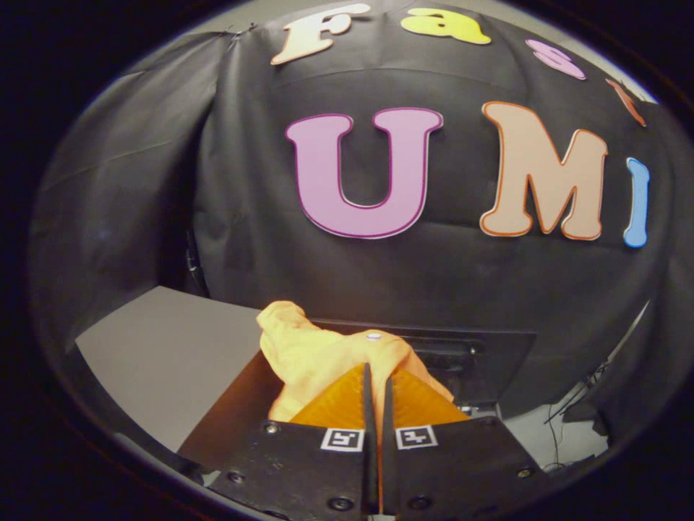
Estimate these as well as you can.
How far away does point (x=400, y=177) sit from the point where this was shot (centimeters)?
approximately 39.4 centimetres
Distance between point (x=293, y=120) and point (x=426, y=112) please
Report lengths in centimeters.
approximately 28.0 centimetres
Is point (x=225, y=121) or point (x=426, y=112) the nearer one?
point (x=426, y=112)
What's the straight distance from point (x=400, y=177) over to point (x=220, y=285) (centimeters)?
approximately 58.9 centimetres
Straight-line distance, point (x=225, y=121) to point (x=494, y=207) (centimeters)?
approximately 68.0 centimetres
